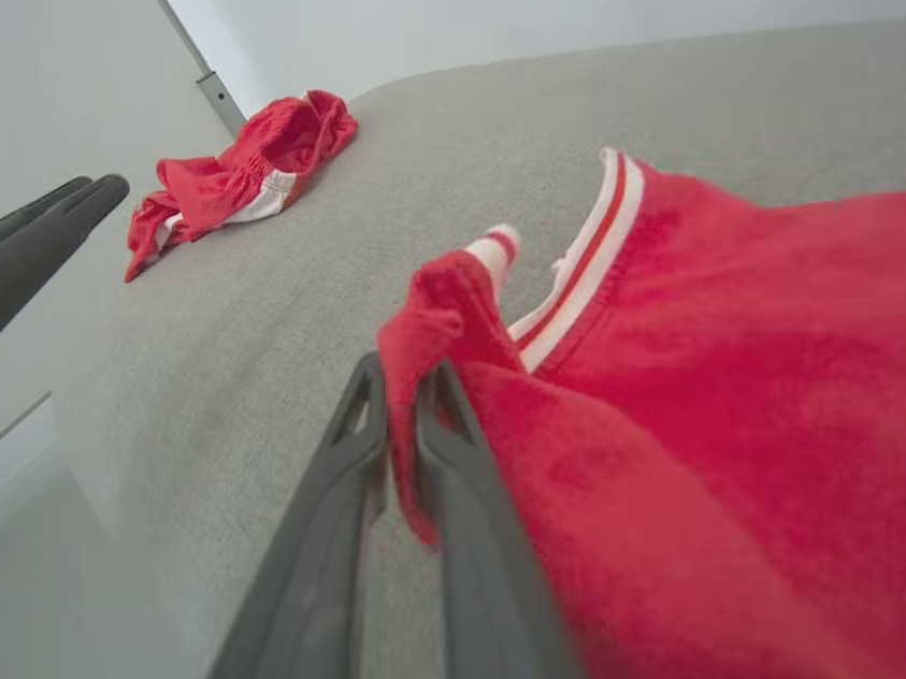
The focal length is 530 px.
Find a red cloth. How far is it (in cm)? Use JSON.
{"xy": [299, 131], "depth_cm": 43.8}
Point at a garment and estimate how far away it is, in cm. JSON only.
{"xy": [791, 396], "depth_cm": 13.4}
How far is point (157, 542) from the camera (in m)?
0.252
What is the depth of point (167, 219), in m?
0.479
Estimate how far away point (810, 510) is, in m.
0.123
